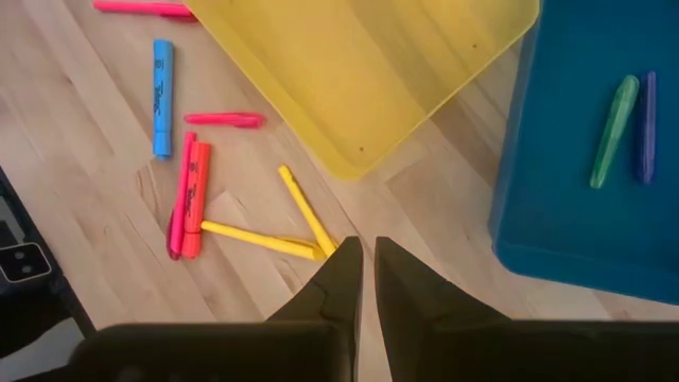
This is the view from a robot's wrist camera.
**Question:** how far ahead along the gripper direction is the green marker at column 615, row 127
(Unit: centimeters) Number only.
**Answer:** 17.1

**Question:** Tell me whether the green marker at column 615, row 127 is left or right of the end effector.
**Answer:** right

